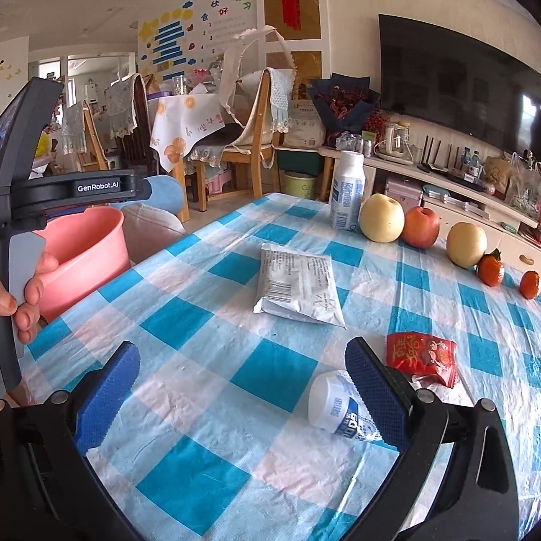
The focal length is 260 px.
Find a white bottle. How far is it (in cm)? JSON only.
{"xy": [346, 194], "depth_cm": 38.1}
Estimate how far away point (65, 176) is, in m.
0.114
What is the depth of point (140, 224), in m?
0.464
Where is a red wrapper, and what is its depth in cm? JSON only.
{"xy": [421, 357], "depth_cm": 17.1}
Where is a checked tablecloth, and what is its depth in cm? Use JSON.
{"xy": [179, 319], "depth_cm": 24.9}
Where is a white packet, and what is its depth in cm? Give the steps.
Location: (298, 284)
Edge pixels: (258, 278), (336, 289)
Apparent span = √((336 - 258)² + (289 - 278)²) = 79 px
True span ≈ 8.6 cm
Distance = focal length × true span / apparent span = 260 × 8.6 / 79 = 28.3 cm
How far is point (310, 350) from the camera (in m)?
0.216
